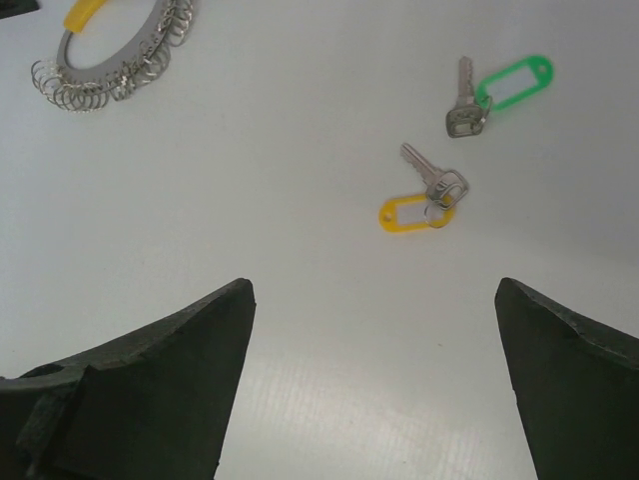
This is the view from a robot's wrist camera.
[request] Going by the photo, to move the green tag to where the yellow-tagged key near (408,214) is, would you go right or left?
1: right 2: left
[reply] 2
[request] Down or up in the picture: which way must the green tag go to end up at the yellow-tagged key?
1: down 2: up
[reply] 1
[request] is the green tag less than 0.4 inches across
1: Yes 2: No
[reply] 2
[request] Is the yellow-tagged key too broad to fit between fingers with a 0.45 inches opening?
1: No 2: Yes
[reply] 2
